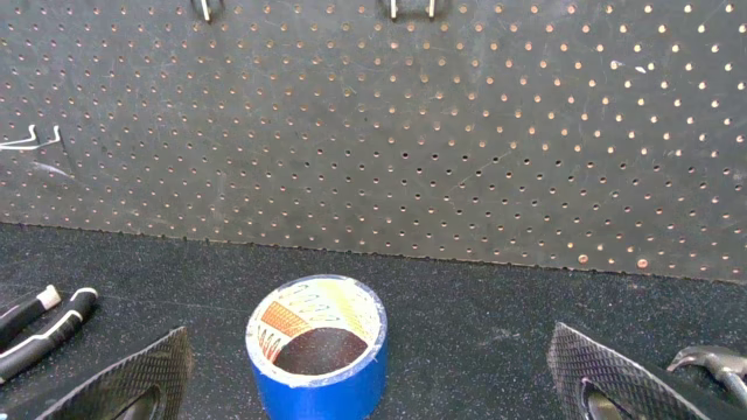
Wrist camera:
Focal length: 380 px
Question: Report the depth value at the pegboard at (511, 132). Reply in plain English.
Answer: The camera is 0.31 m from the pegboard at (511, 132).

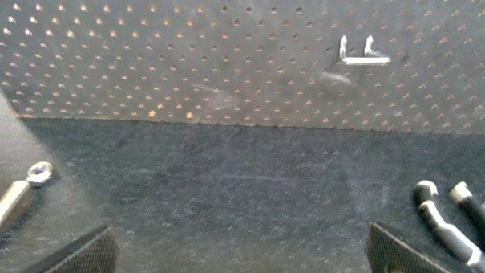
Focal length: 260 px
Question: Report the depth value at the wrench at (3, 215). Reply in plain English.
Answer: The camera is 0.24 m from the wrench at (3, 215).

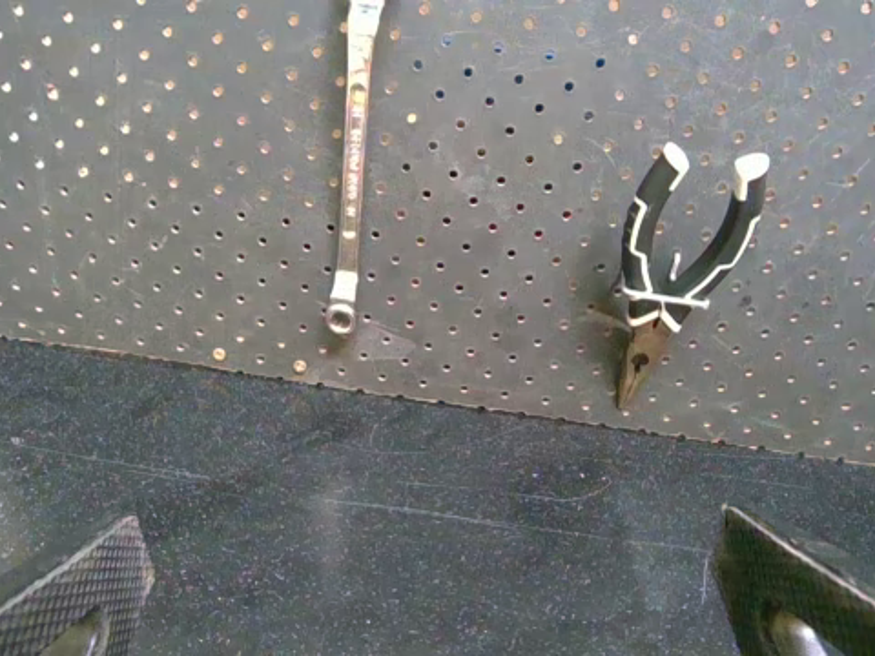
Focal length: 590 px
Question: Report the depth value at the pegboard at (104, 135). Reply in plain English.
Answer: The camera is 0.32 m from the pegboard at (104, 135).

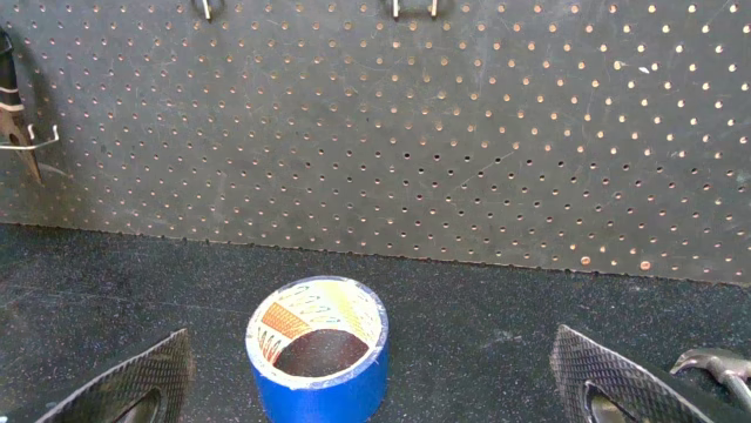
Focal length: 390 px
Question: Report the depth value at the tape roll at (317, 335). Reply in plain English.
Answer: The camera is 0.30 m from the tape roll at (317, 335).

